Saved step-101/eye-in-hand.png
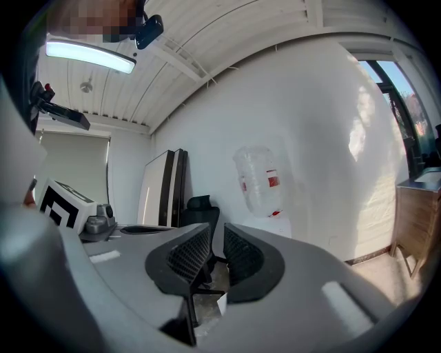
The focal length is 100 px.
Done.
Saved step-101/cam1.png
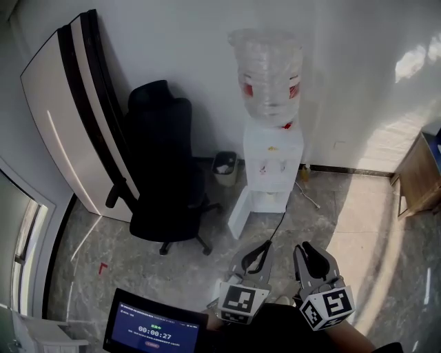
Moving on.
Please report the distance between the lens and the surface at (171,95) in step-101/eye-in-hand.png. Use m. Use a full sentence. From where the picture was taken, the surface at (171,95) in step-101/eye-in-hand.png is about 1.58 m away.
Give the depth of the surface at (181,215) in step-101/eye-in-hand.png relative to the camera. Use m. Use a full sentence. Measured from the camera, the surface at (181,215) in step-101/eye-in-hand.png is 1.24 m away.
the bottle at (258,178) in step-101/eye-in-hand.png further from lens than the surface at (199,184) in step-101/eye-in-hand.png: No
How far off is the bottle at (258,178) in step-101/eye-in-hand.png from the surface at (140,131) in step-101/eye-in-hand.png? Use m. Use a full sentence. Going straight from the surface at (140,131) in step-101/eye-in-hand.png to the bottle at (258,178) in step-101/eye-in-hand.png covers 2.80 m.
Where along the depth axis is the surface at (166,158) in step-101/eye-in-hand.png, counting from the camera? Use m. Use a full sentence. Judging by eye, the surface at (166,158) in step-101/eye-in-hand.png is 1.35 m from the camera.
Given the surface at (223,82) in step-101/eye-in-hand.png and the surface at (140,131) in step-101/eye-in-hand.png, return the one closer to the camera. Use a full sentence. The nearer to the camera, of the surface at (223,82) in step-101/eye-in-hand.png and the surface at (140,131) in step-101/eye-in-hand.png, is the surface at (223,82) in step-101/eye-in-hand.png.
